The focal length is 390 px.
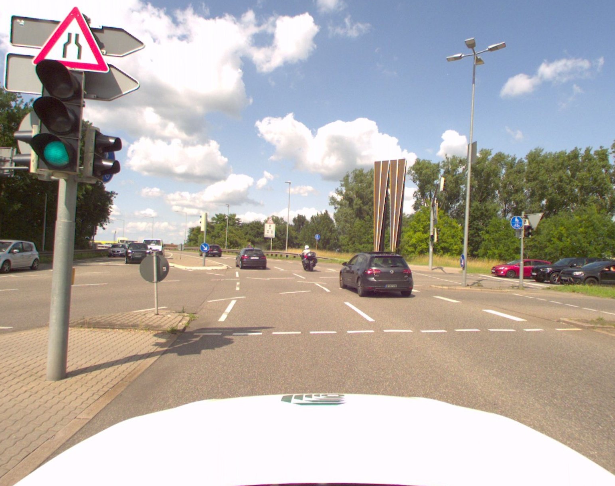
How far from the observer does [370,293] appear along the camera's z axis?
12182 mm

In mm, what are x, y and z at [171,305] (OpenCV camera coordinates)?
(-3525, 1604, 10066)

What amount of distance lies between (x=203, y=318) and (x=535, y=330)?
6.74 metres

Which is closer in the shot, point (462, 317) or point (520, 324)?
point (520, 324)

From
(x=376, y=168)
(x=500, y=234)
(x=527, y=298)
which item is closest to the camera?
(x=527, y=298)

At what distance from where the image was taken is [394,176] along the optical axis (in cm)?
4588

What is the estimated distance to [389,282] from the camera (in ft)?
38.9

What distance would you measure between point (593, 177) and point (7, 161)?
8899 centimetres

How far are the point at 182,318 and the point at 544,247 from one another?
261 ft

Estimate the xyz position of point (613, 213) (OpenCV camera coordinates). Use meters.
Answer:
(57.46, -5.35, 73.05)

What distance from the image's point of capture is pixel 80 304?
381 inches

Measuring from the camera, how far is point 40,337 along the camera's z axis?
5.98 m

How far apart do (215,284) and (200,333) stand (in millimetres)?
9272

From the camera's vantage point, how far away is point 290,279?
19.4m

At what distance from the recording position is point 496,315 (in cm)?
916

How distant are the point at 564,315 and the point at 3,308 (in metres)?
13.2

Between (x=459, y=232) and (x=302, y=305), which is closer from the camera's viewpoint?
(x=302, y=305)

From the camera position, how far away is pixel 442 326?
7784 mm

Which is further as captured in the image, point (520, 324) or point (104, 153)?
point (520, 324)

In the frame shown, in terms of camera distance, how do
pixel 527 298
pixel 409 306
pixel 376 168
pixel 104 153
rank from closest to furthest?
pixel 104 153 < pixel 409 306 < pixel 527 298 < pixel 376 168

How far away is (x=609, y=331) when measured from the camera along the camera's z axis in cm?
757

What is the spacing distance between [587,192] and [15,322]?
9176 centimetres

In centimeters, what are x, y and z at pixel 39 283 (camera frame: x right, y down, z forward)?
(-989, 147, 1432)
